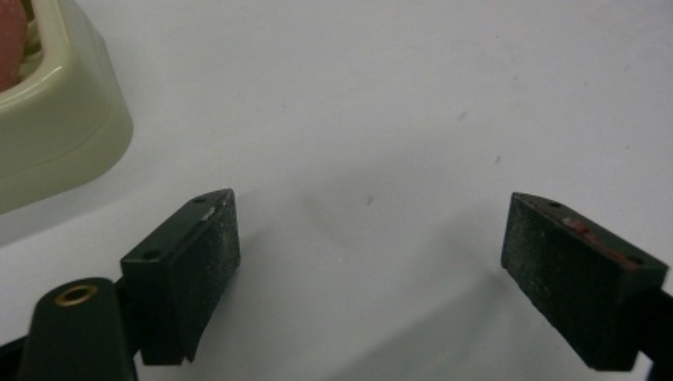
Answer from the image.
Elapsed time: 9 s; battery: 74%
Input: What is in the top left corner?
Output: It is part of a pale green dish with rounded corners and something pinkish inside.
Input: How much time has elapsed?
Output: 9 seconds have elapsed.
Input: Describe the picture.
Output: Two dark gripper jaws are open above a mostly bare whitish surface with a few small specks, and a pale green dish is partly visible at the edge.
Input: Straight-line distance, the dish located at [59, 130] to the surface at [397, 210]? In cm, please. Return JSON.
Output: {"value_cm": 10.1}
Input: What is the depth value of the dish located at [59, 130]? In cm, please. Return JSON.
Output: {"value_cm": 9.5}
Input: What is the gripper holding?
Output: The gripper isn't holding anything; its jaws are open and empty.
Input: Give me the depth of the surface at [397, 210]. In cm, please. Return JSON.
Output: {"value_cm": 11.2}
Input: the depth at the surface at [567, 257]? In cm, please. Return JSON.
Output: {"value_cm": 7.0}
